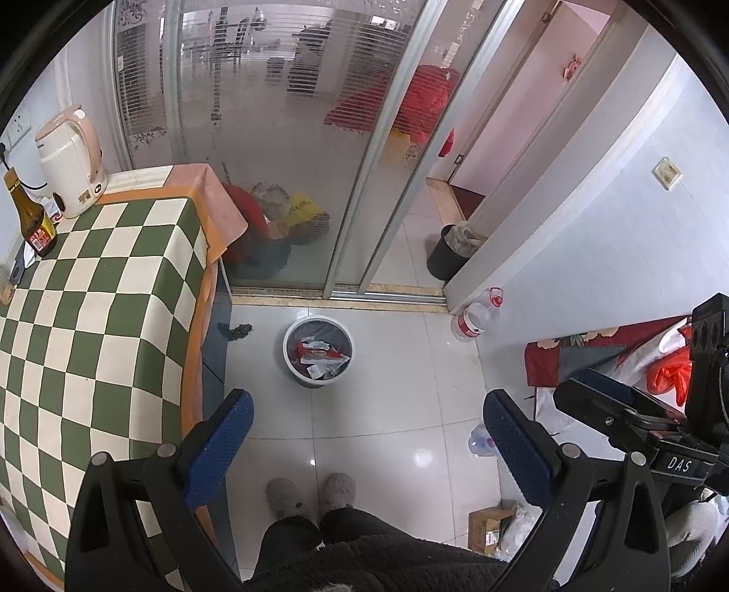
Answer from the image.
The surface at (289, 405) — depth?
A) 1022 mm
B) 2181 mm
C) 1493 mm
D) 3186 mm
A) 1022 mm
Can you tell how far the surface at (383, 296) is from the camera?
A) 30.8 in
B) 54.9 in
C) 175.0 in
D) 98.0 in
B) 54.9 in
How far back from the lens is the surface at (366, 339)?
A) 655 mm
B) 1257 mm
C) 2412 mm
B) 1257 mm
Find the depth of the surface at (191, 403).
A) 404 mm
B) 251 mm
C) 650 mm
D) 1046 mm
A) 404 mm
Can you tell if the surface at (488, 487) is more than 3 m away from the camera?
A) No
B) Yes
A) No
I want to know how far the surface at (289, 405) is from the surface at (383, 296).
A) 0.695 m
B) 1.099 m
A) 0.695 m
